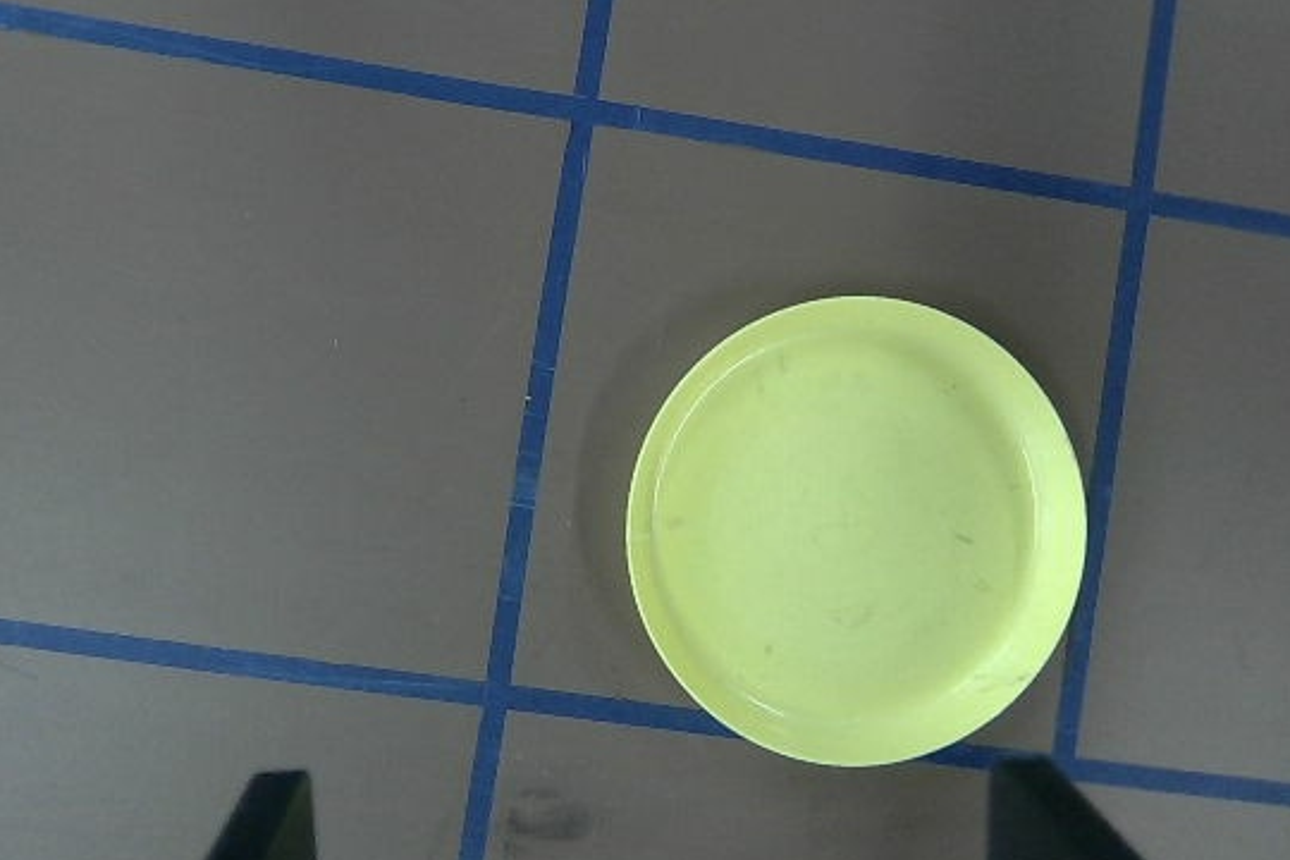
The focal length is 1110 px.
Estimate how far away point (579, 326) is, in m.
0.44
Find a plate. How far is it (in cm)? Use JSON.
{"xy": [858, 529], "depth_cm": 44.8}
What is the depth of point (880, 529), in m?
0.45
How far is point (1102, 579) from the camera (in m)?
0.46
